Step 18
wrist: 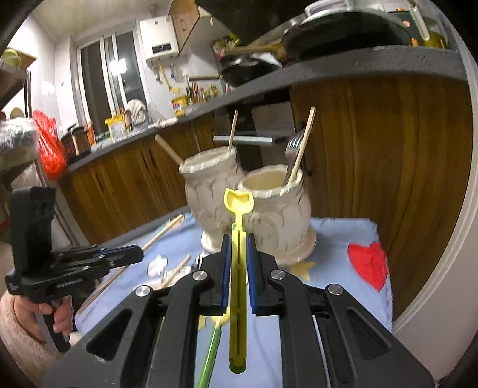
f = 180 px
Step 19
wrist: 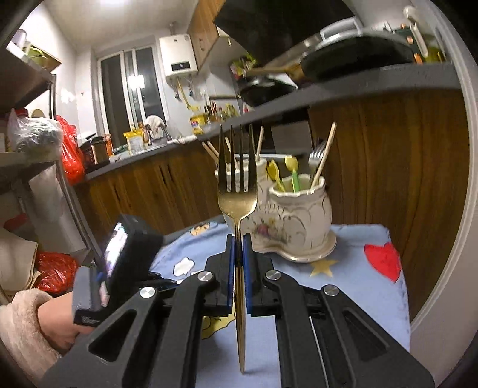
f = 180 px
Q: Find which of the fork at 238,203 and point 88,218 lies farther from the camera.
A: Point 88,218
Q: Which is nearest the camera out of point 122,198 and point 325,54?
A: Point 325,54
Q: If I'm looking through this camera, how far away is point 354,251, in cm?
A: 23 centimeters
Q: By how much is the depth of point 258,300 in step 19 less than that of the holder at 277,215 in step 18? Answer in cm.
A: 13 centimeters
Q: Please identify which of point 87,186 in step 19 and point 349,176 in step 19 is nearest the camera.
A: Point 349,176 in step 19
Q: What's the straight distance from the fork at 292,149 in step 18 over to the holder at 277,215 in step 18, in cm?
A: 9 centimeters
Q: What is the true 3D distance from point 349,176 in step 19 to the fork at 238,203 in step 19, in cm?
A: 40 centimeters
